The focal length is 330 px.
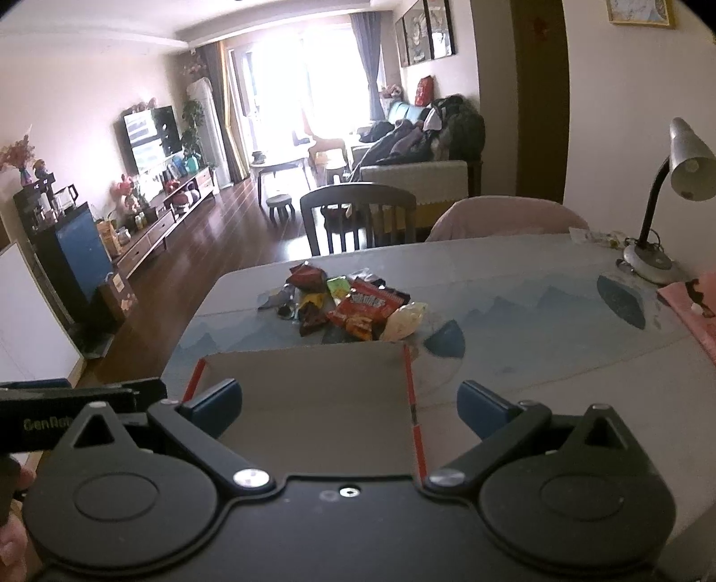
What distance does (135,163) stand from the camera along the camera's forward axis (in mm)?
2747

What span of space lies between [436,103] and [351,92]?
263.8 centimetres

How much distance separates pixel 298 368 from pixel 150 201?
348.4 centimetres

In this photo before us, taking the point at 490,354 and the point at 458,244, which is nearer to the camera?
the point at 490,354

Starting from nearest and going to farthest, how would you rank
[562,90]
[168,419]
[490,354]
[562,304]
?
[168,419] < [490,354] < [562,304] < [562,90]

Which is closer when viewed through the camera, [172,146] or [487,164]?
[487,164]

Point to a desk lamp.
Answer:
[687,163]

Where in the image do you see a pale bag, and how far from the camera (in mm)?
(405,320), 536 mm

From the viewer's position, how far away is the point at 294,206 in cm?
332.0

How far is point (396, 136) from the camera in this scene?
219.5 centimetres

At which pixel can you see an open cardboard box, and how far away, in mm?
[313, 380], 438 mm

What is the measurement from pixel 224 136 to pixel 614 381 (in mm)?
5095

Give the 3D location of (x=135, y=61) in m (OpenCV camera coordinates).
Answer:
(-2.504, -2.819, 2.445)

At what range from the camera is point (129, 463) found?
5.2cm

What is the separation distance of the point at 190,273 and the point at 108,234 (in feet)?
2.605

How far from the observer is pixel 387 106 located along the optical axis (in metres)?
4.103

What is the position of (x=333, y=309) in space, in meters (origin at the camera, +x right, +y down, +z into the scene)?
(-0.037, 0.006, 0.645)

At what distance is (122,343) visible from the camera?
73.81 inches

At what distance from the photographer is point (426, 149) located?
2014 millimetres

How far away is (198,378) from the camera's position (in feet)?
1.308
